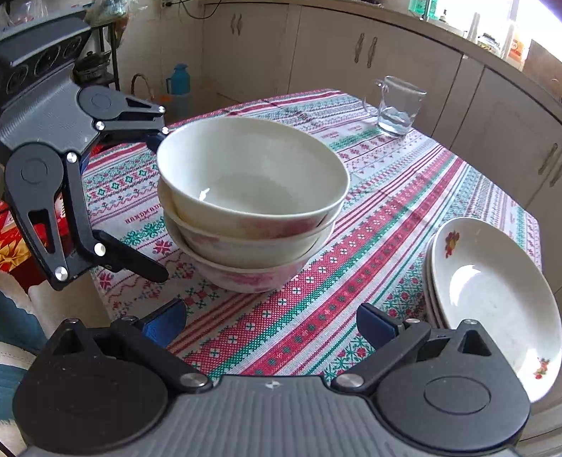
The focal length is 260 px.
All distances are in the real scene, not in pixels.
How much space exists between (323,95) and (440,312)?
20.04 inches

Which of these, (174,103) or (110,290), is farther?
(174,103)

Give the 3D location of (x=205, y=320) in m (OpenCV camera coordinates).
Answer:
(-0.049, 0.060, 0.161)

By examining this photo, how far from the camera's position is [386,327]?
3.87 inches

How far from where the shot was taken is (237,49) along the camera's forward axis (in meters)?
1.291

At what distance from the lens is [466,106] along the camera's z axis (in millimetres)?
678

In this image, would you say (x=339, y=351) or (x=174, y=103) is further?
(x=174, y=103)

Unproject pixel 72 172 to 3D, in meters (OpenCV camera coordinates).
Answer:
(-0.121, -0.035, 0.117)

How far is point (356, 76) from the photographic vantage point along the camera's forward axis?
3.079 feet

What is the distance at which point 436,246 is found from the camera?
0.181 meters

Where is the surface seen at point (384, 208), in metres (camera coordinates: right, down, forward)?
(0.111, -0.022, 0.269)

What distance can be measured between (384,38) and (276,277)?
41.10 inches

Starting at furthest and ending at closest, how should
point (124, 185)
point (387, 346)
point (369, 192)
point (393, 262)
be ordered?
point (369, 192), point (124, 185), point (393, 262), point (387, 346)

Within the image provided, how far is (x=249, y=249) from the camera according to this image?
4.74 inches

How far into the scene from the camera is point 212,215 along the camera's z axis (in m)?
0.109

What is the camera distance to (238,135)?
17.8 cm

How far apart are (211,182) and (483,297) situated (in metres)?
0.255

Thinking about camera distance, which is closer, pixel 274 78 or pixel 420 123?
pixel 420 123

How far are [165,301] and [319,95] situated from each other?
512mm

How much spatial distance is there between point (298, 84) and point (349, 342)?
126.3cm

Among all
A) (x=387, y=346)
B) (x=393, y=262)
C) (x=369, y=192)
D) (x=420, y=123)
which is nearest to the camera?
(x=387, y=346)

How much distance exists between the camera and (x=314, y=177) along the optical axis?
173 mm

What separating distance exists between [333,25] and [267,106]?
818 mm
